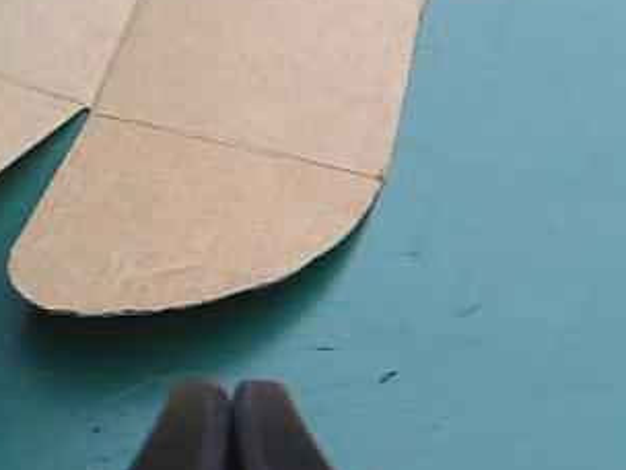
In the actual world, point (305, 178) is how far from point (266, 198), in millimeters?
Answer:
15 millimeters
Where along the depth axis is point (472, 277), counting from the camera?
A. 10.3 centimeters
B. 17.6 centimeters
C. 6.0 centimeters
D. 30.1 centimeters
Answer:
D.
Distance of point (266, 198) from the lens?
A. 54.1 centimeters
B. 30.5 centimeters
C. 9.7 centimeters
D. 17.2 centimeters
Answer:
B.
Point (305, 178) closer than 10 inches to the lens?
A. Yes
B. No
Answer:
B.
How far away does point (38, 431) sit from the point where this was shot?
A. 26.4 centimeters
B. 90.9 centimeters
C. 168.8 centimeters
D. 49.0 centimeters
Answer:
A.
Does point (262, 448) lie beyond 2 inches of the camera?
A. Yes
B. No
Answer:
A.
